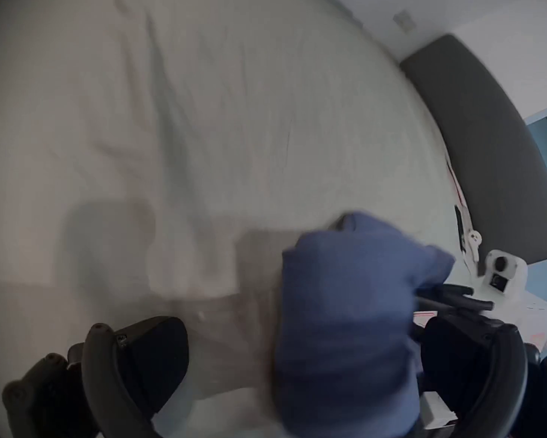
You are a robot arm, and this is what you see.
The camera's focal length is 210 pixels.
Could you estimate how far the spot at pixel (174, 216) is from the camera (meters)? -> ~0.103 meters.
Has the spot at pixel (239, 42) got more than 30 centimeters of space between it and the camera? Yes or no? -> No.
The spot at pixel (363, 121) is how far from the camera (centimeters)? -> ~26.0 centimeters.
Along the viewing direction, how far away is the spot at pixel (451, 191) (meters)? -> ~0.569 meters.
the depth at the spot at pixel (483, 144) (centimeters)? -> ~63.9 centimeters.
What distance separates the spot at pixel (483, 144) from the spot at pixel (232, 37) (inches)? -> ~46.2 inches.
